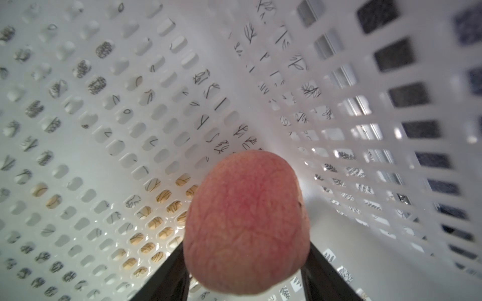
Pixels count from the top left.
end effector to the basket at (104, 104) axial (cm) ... 3.3
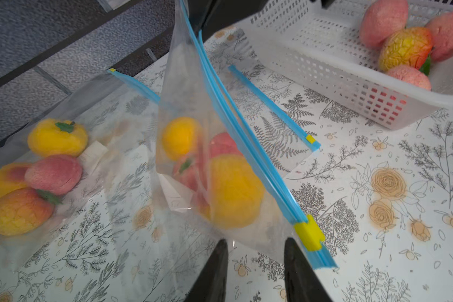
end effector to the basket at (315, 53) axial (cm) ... 19.1
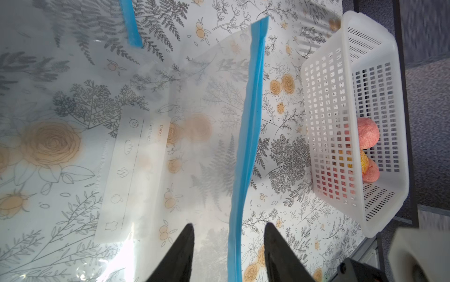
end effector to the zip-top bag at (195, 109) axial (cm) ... 15.3
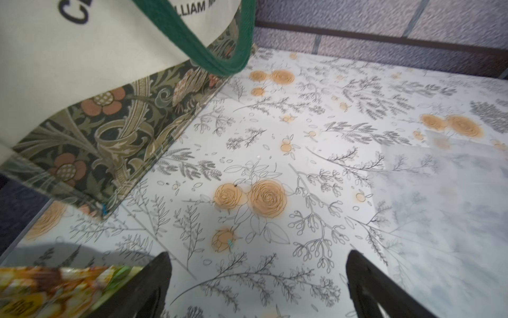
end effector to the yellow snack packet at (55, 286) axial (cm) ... 1.5
